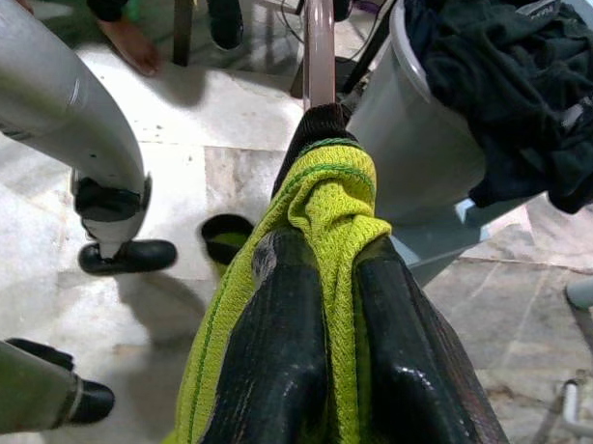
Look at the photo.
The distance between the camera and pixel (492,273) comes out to 1.131 m.
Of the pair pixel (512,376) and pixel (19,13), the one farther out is pixel (512,376).
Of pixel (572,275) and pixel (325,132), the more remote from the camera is pixel (572,275).
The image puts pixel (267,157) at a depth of 1.062 m.
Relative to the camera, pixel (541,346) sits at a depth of 1.077 m.
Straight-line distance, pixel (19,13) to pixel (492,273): 1.186 m.
